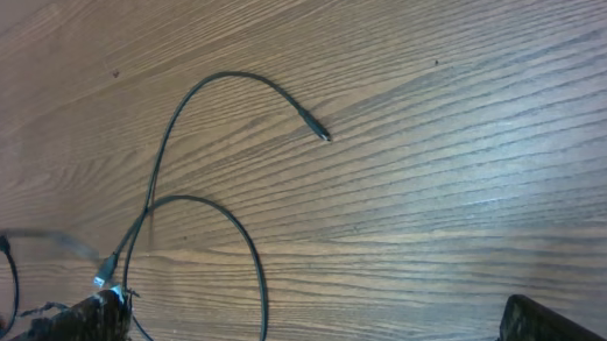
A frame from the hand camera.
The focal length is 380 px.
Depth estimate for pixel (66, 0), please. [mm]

about 557 mm

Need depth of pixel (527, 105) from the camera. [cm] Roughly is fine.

about 25 cm

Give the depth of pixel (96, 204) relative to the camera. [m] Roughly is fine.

about 0.49 m

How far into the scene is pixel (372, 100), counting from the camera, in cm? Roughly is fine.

about 31 cm

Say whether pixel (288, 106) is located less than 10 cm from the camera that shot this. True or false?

false

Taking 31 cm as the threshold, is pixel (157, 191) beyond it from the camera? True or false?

true

